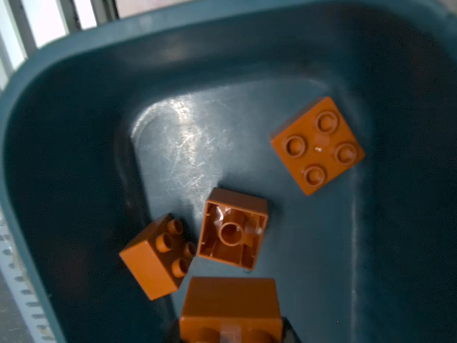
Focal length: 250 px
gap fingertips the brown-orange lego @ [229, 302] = 18 mm
